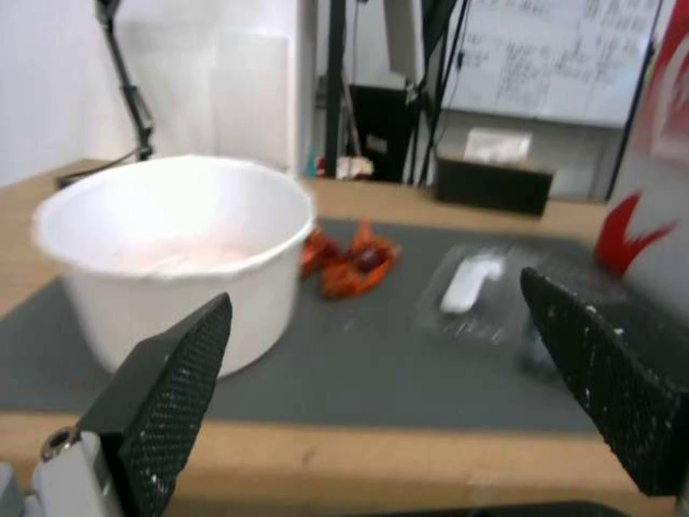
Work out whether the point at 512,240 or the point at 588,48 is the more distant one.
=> the point at 588,48
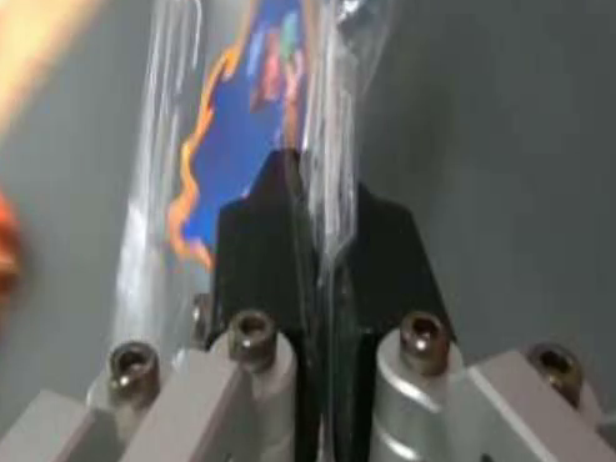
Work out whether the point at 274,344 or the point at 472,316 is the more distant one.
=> the point at 472,316
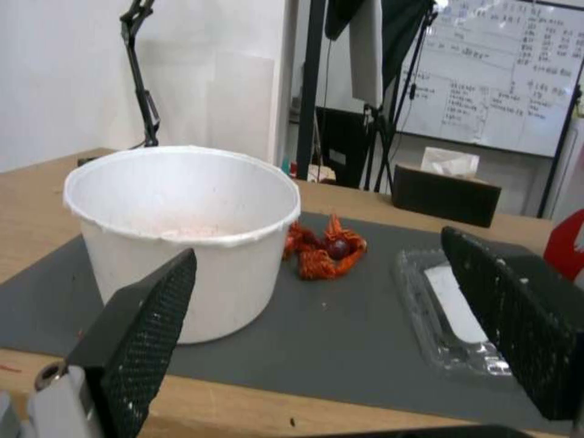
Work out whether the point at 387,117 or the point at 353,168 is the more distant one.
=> the point at 353,168
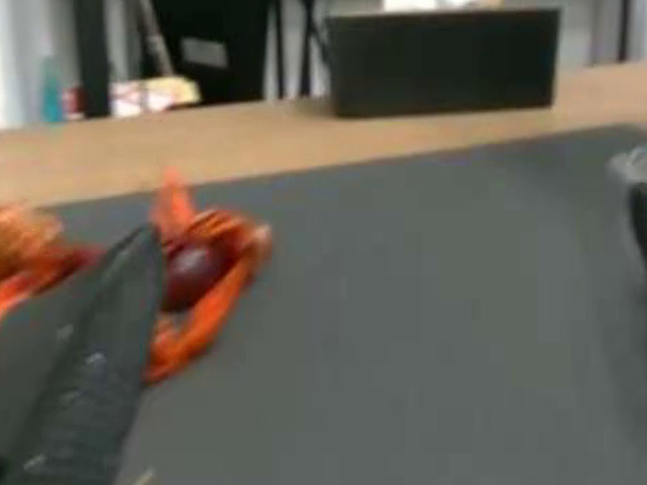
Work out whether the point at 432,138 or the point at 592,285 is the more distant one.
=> the point at 432,138
